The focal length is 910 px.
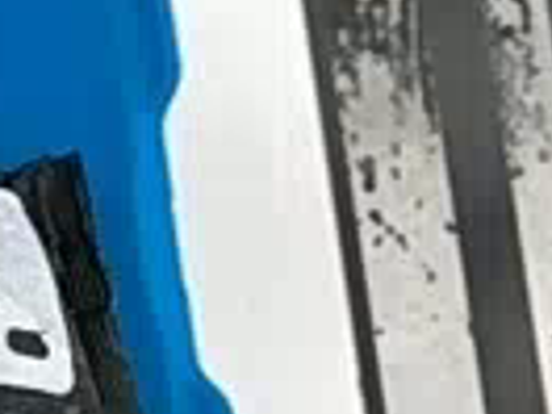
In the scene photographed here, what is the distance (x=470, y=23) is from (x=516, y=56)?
23.9 cm

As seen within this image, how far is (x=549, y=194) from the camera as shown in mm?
2627

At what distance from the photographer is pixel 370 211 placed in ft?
6.265

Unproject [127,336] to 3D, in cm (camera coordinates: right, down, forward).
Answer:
(-4.1, 3.5, 24.3)

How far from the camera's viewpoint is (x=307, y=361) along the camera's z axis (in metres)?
0.402

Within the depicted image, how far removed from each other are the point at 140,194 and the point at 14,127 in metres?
0.052

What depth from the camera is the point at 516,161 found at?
2491mm

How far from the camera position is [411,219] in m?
2.032

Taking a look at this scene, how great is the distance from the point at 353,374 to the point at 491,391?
1.849m

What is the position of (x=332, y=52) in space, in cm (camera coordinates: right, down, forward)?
(9.9, -30.2, 189.9)

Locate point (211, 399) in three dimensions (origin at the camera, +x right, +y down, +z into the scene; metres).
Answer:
(-0.018, 0.052, 0.241)

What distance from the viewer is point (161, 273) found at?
24.3cm

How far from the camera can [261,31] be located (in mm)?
422

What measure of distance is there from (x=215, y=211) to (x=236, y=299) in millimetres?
37

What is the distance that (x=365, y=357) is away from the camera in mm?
1803

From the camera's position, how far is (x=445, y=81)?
226.2 cm
